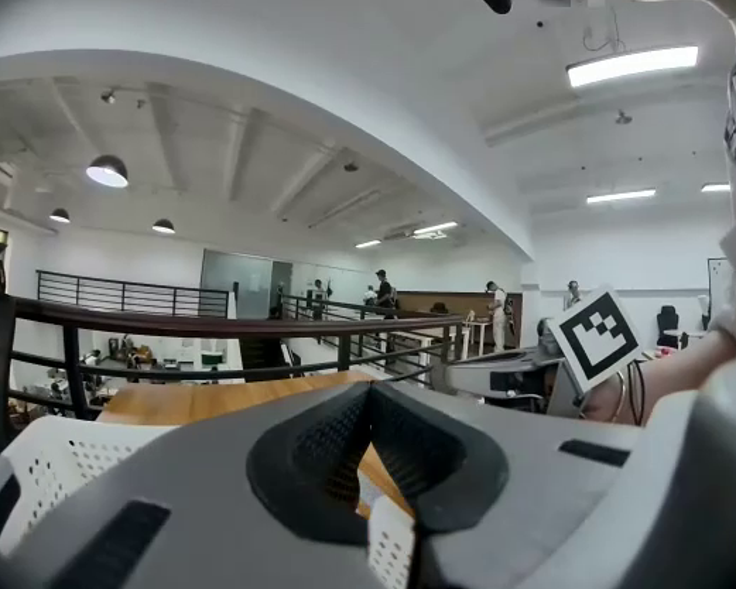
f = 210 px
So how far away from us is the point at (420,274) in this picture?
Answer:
6.24 m
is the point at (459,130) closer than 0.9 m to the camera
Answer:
no
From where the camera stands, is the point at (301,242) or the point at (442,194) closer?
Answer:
the point at (442,194)
